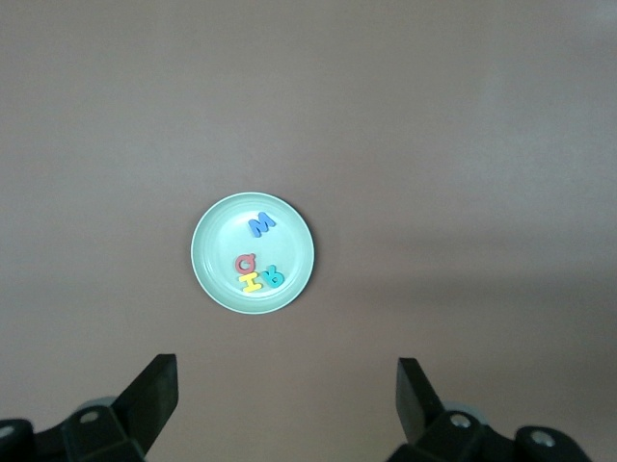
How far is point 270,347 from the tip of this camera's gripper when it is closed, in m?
0.502

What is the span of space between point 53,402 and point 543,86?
992 millimetres

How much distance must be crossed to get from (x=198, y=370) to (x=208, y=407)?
72 millimetres

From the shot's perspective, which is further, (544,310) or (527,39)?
(544,310)

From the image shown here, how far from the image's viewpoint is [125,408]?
0.114m

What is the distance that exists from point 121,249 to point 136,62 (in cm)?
30.8

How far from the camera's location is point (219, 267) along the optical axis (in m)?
0.625

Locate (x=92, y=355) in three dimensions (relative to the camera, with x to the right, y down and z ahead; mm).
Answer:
(-385, 212, 651)

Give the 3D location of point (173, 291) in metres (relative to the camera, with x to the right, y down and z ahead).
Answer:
(-0.236, 0.096, 0.636)

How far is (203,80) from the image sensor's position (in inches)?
23.55

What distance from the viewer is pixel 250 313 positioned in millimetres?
609

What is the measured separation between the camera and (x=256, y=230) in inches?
24.28

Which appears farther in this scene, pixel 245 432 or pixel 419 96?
pixel 245 432

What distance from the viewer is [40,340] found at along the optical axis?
649 millimetres

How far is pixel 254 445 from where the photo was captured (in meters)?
0.664

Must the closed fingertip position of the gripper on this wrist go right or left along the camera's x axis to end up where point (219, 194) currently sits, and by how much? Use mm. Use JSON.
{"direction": "left", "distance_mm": 142}

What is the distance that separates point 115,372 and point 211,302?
8.58 inches

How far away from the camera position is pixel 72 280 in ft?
2.089

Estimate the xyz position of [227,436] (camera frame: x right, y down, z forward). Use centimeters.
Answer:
(-15.1, 36.0, 66.3)

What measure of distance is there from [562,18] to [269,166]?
51.5cm

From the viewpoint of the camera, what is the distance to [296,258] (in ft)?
2.039

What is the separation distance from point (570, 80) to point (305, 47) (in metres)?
0.425

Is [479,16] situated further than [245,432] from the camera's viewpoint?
No

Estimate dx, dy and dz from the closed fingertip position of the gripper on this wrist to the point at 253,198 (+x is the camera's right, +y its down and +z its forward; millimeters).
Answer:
(-84, -121, 438)

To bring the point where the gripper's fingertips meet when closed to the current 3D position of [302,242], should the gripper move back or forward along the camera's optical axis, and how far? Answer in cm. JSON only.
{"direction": "forward", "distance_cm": 44.8}
